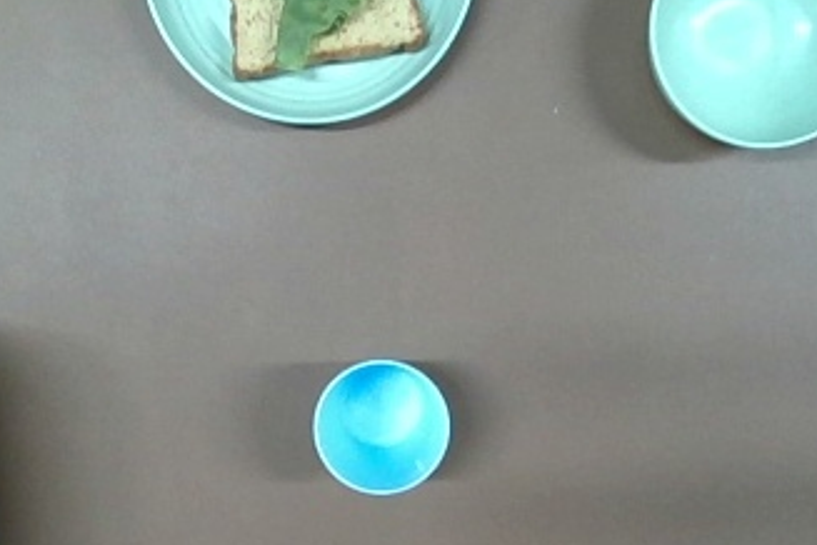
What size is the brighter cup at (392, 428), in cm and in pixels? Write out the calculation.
Physical size ≈ 8.4 cm
Opposite edges: (313, 428), (450, 428)
Apparent size = 450 - 313 = 137 px
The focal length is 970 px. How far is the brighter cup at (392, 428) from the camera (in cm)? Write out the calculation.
Distance from the camera = focal length × physical size / apparent size = 970 × 8.4 / 137 = 59.5 cm
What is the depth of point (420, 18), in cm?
57.3
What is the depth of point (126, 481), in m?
0.644
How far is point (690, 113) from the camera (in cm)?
56.4
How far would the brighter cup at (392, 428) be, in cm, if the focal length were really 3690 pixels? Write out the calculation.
Distance from the camera = focal length × physical size / apparent size = 3690 × 8.4 / 137 = 226.2 cm
